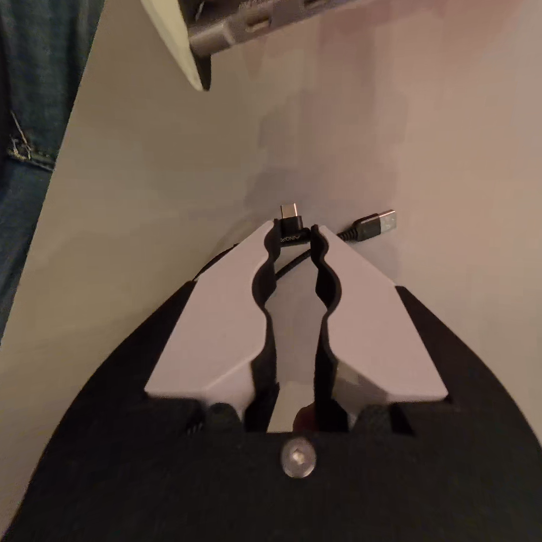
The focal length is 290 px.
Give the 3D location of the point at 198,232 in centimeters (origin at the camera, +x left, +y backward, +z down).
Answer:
(4.4, -19.1, -2.5)

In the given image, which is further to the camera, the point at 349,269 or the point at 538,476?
the point at 349,269

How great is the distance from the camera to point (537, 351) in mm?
189

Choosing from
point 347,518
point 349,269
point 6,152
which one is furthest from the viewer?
point 6,152

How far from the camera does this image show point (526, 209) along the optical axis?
0.634 feet

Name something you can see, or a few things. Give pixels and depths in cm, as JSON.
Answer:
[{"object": "usb-c plug", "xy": [288, 214], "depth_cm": 14.8}]

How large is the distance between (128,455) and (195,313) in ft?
0.12

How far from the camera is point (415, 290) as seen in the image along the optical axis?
191 mm

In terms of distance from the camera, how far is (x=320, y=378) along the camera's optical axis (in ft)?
0.60

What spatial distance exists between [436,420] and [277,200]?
15.8 cm

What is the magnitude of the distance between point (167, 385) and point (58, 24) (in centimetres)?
29.1

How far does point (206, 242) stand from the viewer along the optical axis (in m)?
0.19

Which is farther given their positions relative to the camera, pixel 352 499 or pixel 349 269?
pixel 349 269

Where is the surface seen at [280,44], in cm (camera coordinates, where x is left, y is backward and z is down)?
(-0.8, -19.6, -15.8)

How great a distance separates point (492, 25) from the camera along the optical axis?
19.8 cm

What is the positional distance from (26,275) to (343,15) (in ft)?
0.89

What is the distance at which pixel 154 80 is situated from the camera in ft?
0.64

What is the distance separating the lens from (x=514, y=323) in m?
0.19
